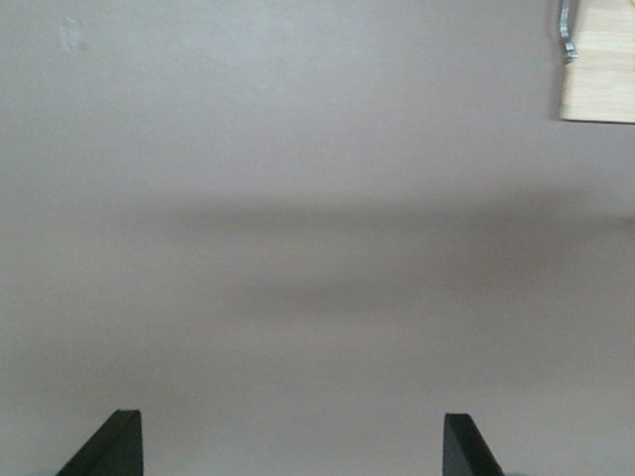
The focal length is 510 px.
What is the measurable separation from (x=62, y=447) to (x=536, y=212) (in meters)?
0.617

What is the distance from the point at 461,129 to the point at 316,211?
18.1 centimetres

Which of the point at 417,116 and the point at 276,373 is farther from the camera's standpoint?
the point at 276,373

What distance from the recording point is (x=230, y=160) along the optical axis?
0.538m

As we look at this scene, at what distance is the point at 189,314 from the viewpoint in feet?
1.897

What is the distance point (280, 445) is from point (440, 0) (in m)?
0.539

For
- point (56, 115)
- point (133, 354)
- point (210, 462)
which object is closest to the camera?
point (56, 115)

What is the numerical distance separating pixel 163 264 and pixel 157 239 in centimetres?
2.9

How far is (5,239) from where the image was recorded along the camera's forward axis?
0.539m

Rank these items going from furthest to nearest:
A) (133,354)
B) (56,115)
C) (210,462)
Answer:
(210,462), (133,354), (56,115)

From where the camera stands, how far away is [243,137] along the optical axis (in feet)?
1.748

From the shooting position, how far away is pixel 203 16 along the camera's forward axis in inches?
19.67

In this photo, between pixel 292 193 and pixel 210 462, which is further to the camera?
pixel 210 462

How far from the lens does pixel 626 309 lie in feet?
2.051

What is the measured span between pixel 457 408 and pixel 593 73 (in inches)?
16.53

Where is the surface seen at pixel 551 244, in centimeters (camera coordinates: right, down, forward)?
(27.4, 0.8, 59.3)

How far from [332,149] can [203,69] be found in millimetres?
153

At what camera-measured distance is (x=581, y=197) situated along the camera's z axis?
1.907 feet

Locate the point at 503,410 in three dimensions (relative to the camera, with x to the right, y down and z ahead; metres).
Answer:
(0.237, 0.220, 0.647)

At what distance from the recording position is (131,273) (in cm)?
56.0

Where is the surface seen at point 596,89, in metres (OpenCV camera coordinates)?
(0.297, -0.159, 0.533)

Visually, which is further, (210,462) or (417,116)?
(210,462)

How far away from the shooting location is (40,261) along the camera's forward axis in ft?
1.799
